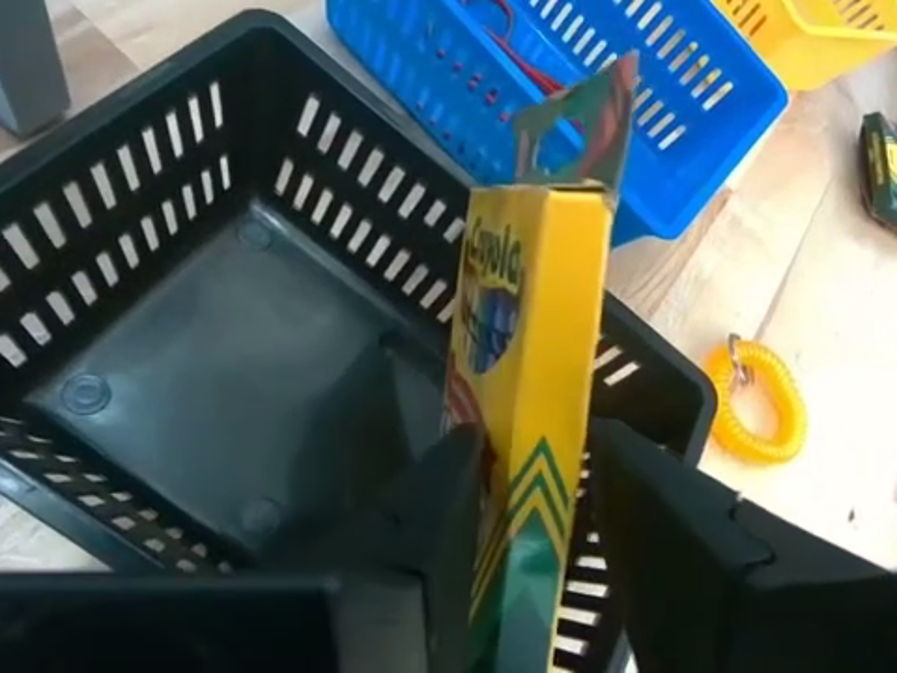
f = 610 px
The Euclidean distance from the gripper fingertips to the yellow bin near [811, 36] is 0.255m.
The lateral and vertical move bringing the gripper in line with the blue bin near [421, 43] is 0.031m to the left and 0.079m up.
In this image, the depth of the blue bin near [421, 43] is roughly 0.188m.
